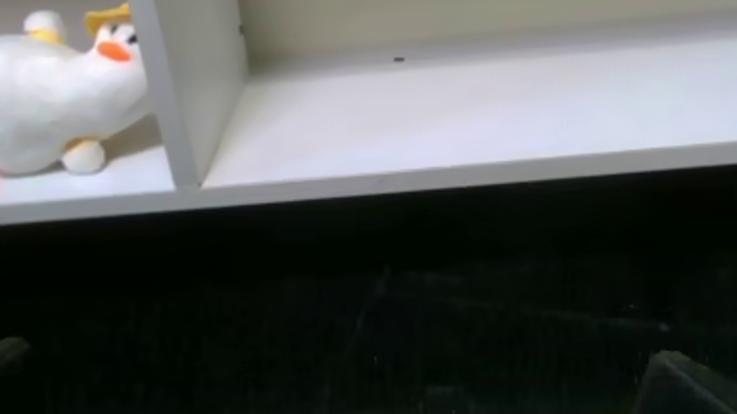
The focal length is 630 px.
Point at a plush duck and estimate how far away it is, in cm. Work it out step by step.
Location: (47, 98)
Endpoints: (1, 36), (14, 174)
Span in the image = sqrt((14 - 1)^2 + (174 - 36)^2) = 139 px
Physical span ≈ 7.3 cm
Distance = focal length * physical span / span in the image = 630 * 7.3 / 139 = 33.1 cm
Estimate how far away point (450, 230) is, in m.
0.412
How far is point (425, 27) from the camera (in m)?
0.457
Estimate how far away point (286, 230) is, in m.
0.434
